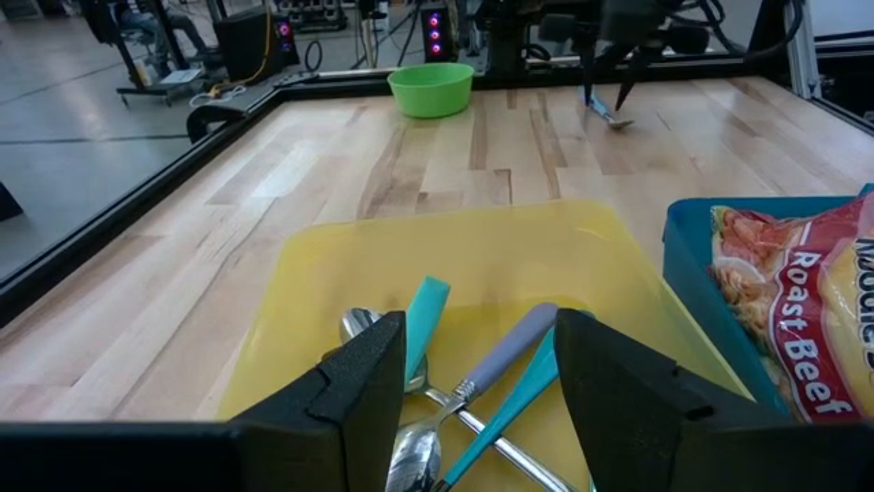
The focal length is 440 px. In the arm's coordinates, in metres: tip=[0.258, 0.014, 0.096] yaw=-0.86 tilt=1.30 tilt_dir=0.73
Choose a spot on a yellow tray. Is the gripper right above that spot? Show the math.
Yellow tray: at (516, 257)
Where the gripper would land: below the picture
Gap right in the picture ≈ 0.028 m
Gap up in the picture ≈ 0.137 m
Picture right, in the arm's axes = (cos(yaw), sin(yaw)) = (cos(-0.86), sin(-0.86)) = (0.652, -0.758)
Picture up, in the arm's axes = (-sin(yaw), cos(yaw)) = (0.758, 0.652)
Move = gap right × picture right + gap up × picture up = 0.028 × (0.652, -0.758) + 0.137 × (0.758, 0.652) = (0.122, 0.068) m
Target = tip + move = (0.258, 0.014) + (0.122, 0.068) = (0.380, 0.082) m
Distance to move = √(0.122² + 0.068²) = 0.140 m
Lined up (within 0.02 m)? 0.140 ≥ 0.02, so no
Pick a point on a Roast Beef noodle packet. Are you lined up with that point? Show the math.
Roast Beef noodle packet: at (794, 264)
Where the gripper would land: below the picture
Gap right in the picture ≈ 0.131 m
Gap up in the picture ≈ 0.063 m
Picture right, in the arm's axes = (cos(yaw), sin(yaw)) = (cos(-0.86), sin(-0.86)) = (0.652, -0.758)
Picture up, in the arm's axes = (-sin(yaw), cos(yaw)) = (0.758, 0.652)
Move = gap right × picture right + gap up × picture up = 0.131 × (0.652, -0.758) + 0.063 × (0.758, 0.652) = (0.133, -0.058) m
Target = tip + move = (0.258, 0.014) + (0.133, -0.058) = (0.391, -0.044) m
Distance to move = √(0.133² + (-0.058)²) = 0.145 m
Lined up (within 0.02 m)? 0.145 ≥ 0.02, so no
